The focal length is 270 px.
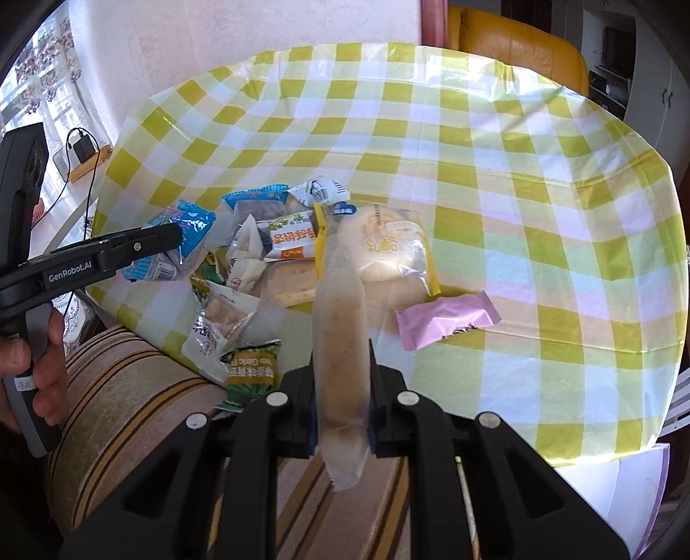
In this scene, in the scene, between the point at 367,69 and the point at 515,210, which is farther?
the point at 367,69

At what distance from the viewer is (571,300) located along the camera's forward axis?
0.199 m

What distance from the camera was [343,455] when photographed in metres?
0.076

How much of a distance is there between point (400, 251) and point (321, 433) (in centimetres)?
14.6

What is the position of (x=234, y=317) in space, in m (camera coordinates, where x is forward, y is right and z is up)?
(0.204, -0.089, -0.027)

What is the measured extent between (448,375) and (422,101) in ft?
1.580

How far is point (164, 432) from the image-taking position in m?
0.129

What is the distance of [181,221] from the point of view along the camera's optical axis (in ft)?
0.521

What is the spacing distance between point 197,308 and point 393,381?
0.223 metres

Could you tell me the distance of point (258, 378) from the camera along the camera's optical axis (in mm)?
175

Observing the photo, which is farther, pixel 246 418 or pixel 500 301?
pixel 500 301

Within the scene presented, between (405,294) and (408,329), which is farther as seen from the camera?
(405,294)

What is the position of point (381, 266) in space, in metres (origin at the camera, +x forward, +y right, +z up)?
(0.193, 0.028, 0.013)

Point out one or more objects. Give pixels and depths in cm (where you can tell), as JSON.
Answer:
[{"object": "striped cushion", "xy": [130, 388], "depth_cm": 15.0}, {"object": "pink packet", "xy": [444, 323], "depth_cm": 18.5}, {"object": "charger", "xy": [84, 149]}, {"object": "green garlic packet", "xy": [252, 375], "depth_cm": 17.6}, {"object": "yellow-edged bun packet", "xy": [388, 250], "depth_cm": 19.4}, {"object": "yellow-checked table", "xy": [539, 181], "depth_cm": 29.0}]

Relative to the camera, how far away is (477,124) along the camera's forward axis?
369 millimetres

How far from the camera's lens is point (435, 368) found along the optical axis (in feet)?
0.608

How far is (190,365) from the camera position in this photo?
20.4cm

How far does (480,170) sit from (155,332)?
463 mm
